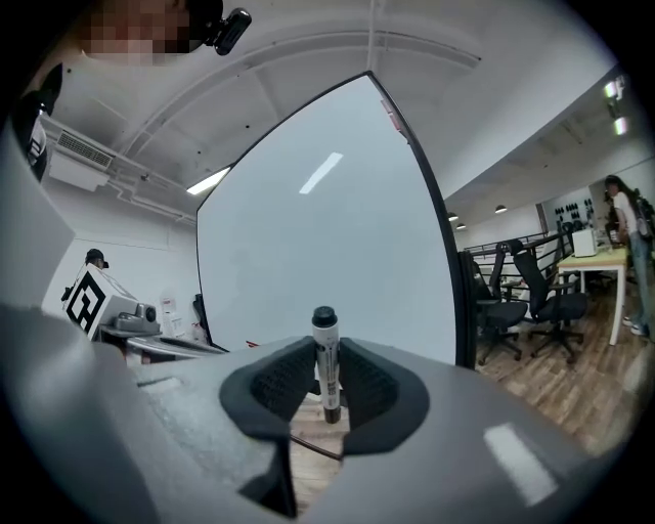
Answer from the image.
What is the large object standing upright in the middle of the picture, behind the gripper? It is a whiteboard with a dark frame.
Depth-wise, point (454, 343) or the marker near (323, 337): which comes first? the marker near (323, 337)
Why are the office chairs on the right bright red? The office chairs on the right are not red; they are black.
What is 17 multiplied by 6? 17 multiplied by 6 is 102.
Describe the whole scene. A gripper with dark jaws is holding a marker upright in front of a big whiteboard in an indoor workspace with a white ceiling. On the right are black office chairs, a table and a person standing on a wood-look floor. On the left, a white box with a black-and-white pattern sits near some equipment.
